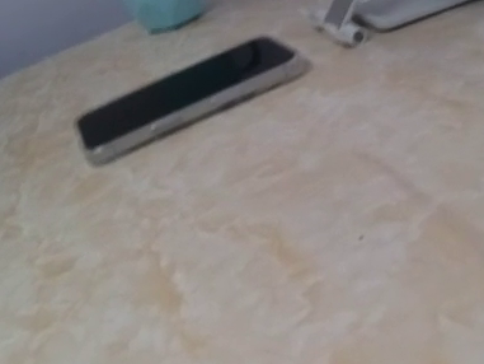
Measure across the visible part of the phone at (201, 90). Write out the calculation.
Real span ~ 14.8 cm
Opposite edges: (81, 144), (293, 50)
Span in pixels = sqrt((293 - 81)**2 + (144 - 50)**2) = 232 px
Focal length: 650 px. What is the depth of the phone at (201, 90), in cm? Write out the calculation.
Distance from the camera = focal length * real span / span in pixels = 650 * 14.8 / 232 = 41.5 cm
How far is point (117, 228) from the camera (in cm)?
31.5
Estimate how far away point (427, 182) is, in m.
0.288
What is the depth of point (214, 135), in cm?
37.4
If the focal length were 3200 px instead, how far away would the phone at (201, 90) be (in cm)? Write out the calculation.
Distance from the camera = focal length * real span / span in pixels = 3200 * 14.8 / 232 = 204.1 cm
